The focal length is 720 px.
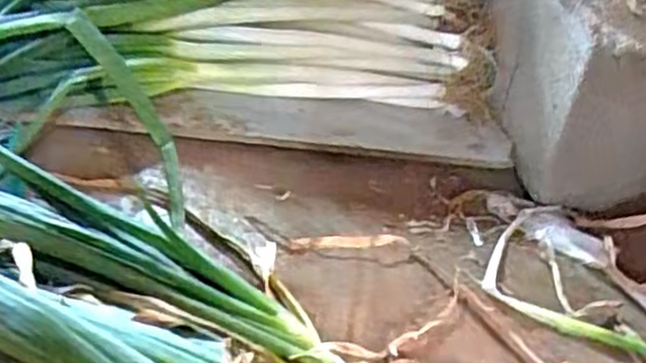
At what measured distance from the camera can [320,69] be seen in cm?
100.6

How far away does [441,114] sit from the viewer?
104.5 centimetres

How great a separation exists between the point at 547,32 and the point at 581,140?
0.517ft

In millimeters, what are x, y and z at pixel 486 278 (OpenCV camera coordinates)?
(177, 104, 778)

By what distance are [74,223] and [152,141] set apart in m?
0.223

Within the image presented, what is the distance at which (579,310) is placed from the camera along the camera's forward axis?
2.530 feet

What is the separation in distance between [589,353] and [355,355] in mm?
248

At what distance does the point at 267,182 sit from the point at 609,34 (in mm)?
425

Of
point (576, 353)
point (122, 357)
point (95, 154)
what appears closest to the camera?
point (122, 357)

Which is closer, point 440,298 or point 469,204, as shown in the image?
point 440,298

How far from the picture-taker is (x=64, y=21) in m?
0.833

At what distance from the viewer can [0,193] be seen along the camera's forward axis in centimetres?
62.9

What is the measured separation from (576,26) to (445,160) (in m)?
0.234

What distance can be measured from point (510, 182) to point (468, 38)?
0.885 feet

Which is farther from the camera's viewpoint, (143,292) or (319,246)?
(319,246)

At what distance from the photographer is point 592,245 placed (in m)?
0.850

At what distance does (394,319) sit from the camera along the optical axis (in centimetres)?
71.5

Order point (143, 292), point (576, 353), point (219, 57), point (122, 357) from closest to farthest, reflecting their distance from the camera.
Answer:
point (122, 357) < point (143, 292) < point (576, 353) < point (219, 57)

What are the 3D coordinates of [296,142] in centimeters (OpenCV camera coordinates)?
(-3.3, -4.9, 89.8)

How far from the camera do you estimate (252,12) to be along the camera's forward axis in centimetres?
97.4

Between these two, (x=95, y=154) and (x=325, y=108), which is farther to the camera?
(x=325, y=108)

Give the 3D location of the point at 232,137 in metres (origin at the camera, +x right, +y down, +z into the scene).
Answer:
(-0.110, -0.054, 0.881)

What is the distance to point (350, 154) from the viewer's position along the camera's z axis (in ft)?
2.957
